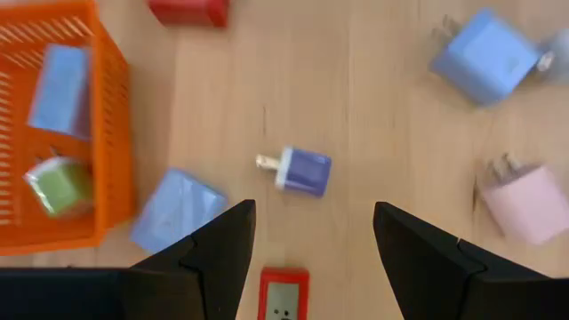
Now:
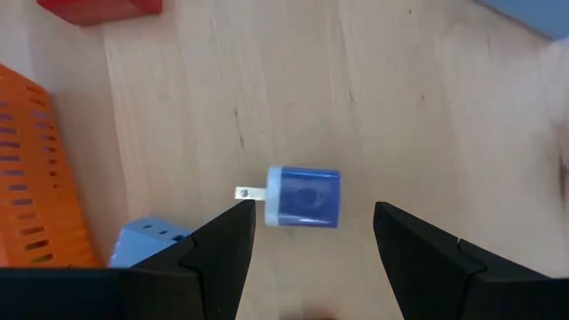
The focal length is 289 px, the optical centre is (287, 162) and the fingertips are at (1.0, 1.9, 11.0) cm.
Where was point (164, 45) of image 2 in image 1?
[222, 52]
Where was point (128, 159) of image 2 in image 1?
[176, 125]
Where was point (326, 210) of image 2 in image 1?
[318, 183]
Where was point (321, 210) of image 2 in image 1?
[314, 183]
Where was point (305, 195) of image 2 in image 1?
[305, 170]
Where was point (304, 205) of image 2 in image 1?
[304, 177]
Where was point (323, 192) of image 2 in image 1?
[318, 171]
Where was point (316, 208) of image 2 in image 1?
[311, 180]
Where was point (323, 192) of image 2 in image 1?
[318, 170]
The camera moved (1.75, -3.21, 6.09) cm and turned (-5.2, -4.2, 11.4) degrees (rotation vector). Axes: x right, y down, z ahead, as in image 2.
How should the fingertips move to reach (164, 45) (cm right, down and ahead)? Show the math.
Same point in image 1: (222, 52)
Lens distortion: small
With the camera's turn undone = (222, 52) rotated by (5.2, 4.2, -11.4) degrees = (218, 37)
Shift in x = 218 - 164 = 54 px
Pixels from centre = 218 - 287 = -69 px
Depth = (focal length × move right - pixels from centre × move ahead) / shift = (289 × 1.75 - (-69) × 6.09) / 54 = (505.75 - (-420.21)) / 54 = 925.96 / 54 = 17.1 cm
Right of the camera = (x - centre x) × depth / focal length = (164 - 287) × 17.1 / 289 = -7.3 cm
Down from the camera = (y - centre y) × depth / focal length = (45 - 162) × 17.1 / 289 = -6.9 cm
From the fingertips = (right, down, depth) - fingertips = (-7.3, -6.9, 17.1) - (1.0, 1.9, 11.0) = (-8.3, -8.8, 6.1) cm
Would the fingertips close on that exact spot? no
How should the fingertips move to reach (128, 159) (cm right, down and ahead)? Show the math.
Same point in image 1: (176, 125)
Lens distortion: small
With the camera's turn undone = (176, 125) rotated by (5.2, 4.2, -11.4) degrees = (191, 120)
Shift in x = 191 - 128 = 63 px
Pixels from centre = 191 - 287 = -96 px
Depth = (focal length × move right - pixels from centre × move ahead) / shift = (289 × 1.75 - (-96) × 6.09) / 63 = (505.75 - (-584.64)) / 63 = 1090.39 / 63 = 17.3 cm
Right of the camera = (x - centre x) × depth / focal length = (128 - 287) × 17.3 / 289 = -9.5 cm
Down from the camera = (y - centre y) × depth / focal length = (159 - 162) × 17.3 / 289 = -0.2 cm
From the fingertips = (right, down, depth) - fingertips = (-9.5, -0.2, 17.3) - (1.0, 1.9, 11.0) = (-10.5, -2.1, 6.3) cm
Would the fingertips close on that exact spot? no
